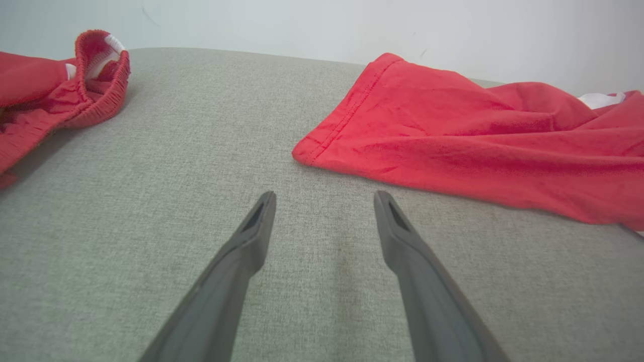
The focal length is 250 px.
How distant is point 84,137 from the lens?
19.9cm

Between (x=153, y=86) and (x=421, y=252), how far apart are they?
32.7cm

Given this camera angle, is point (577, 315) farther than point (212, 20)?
No

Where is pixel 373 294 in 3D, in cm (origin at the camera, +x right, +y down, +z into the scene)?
(2.9, 6.0, 14.2)

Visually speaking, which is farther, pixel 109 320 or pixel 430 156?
pixel 430 156

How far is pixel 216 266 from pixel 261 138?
16.0 cm

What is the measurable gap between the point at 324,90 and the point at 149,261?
24.4cm

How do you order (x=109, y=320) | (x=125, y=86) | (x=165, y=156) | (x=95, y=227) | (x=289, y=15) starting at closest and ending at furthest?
1. (x=109, y=320)
2. (x=95, y=227)
3. (x=165, y=156)
4. (x=125, y=86)
5. (x=289, y=15)

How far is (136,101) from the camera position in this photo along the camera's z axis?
0.796 feet

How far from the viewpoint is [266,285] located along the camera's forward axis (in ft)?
0.461

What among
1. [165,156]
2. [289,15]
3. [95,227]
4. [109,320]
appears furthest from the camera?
[289,15]

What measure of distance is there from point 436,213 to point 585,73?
76.7 cm

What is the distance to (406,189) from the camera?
0.189 meters

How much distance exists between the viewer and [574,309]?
0.478ft

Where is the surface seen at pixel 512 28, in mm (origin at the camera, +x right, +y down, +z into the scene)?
(421, -366, 512)

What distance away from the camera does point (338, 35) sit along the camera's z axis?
1.722 ft

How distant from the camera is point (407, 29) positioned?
0.519 meters

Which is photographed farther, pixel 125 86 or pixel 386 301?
pixel 125 86

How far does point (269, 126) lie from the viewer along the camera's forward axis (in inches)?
8.92

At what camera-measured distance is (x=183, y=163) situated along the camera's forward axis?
7.41 inches

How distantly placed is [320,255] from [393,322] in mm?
56

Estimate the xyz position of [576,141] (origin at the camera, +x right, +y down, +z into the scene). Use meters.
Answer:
(0.226, -0.046, 0.205)

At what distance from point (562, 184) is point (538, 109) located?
0.371 feet
